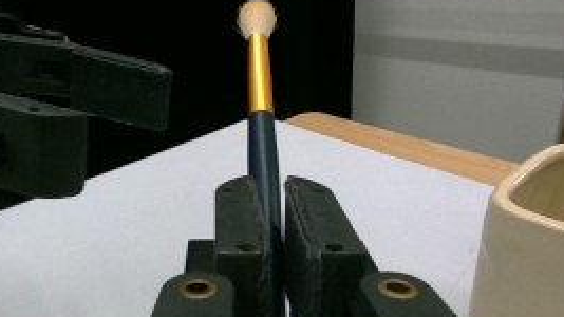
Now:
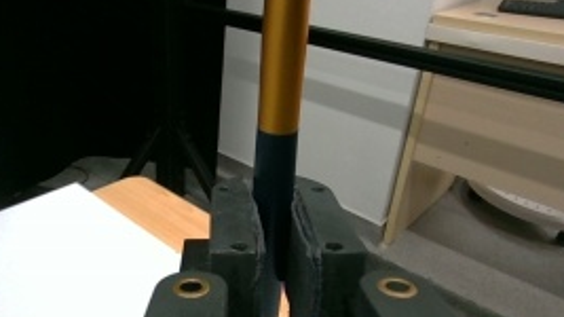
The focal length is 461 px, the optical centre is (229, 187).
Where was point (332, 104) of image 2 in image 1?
[477, 64]
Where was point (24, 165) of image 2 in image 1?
hidden
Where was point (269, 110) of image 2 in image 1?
moved
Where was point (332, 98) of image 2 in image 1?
[477, 57]
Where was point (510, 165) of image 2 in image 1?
out of view
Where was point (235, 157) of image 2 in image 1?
hidden
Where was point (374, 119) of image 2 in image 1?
[531, 72]
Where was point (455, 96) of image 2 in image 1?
out of view
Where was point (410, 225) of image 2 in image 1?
out of view
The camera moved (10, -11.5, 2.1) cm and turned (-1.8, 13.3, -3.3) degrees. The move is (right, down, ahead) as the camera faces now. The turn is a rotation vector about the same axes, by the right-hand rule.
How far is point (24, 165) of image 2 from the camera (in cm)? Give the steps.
In image 1: hidden, so can't triangulate
Depth by eye ≈ 134.3 cm
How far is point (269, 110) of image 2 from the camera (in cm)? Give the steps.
In image 1: it moved, so can't triangulate
Depth by eye ≈ 8.9 cm
